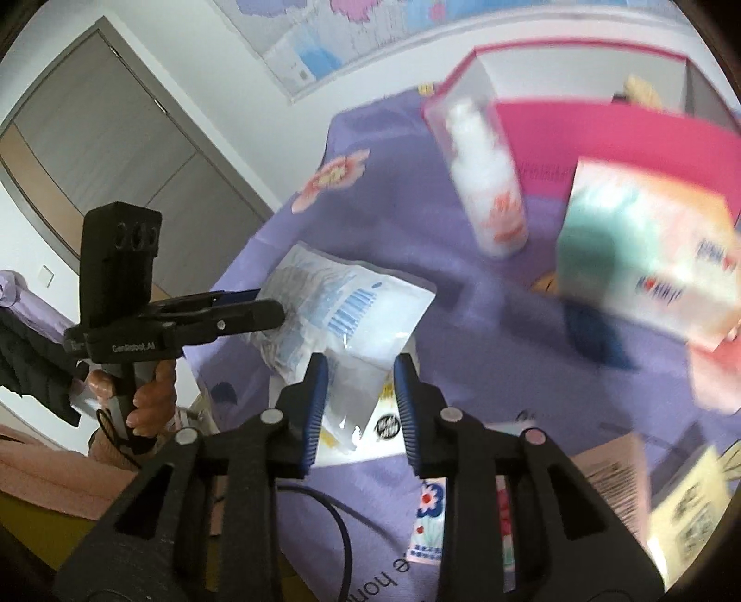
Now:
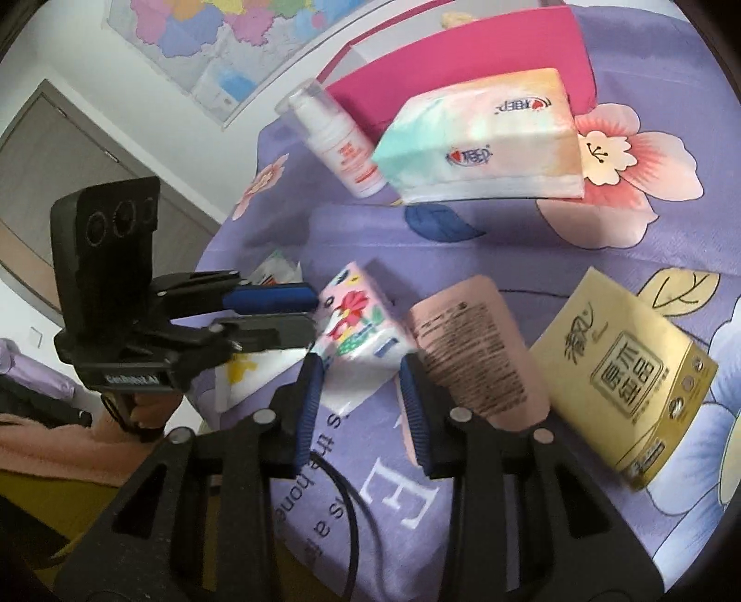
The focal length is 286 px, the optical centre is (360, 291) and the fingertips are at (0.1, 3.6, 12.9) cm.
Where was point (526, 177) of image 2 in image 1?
[688, 323]
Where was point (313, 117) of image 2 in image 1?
[474, 147]
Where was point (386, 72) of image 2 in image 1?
[558, 118]
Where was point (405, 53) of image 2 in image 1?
[586, 109]
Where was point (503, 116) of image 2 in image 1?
[704, 264]
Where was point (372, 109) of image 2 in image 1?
[523, 147]
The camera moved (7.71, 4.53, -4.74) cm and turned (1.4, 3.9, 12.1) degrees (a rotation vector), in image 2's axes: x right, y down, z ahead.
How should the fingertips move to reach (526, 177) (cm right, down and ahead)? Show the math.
Same point in image 1: (688, 323)
Lens distortion: too large to triangulate
Depth by eye ≈ 12.7 cm
Right of the camera ≈ 9.0 cm
Down from the camera ≈ -6.2 cm
Offset = (right, down, depth) - fingertips = (9.0, -6.2, 12.7) - (0.1, 3.6, 12.9) = (8.9, -9.8, -0.2) cm
Would the fingertips close on that exact spot? no
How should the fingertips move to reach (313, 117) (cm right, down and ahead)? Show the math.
Same point in image 1: (474, 147)
Lens distortion: too large to triangulate
Depth by eye ≈ 19.6 cm
Right of the camera ≈ -3.8 cm
Down from the camera ≈ -13.9 cm
Offset = (right, down, depth) - fingertips = (-3.8, -13.9, 19.6) - (0.1, 3.6, 12.9) = (-3.9, -17.5, 6.7) cm
Would the fingertips close on that exact spot? no
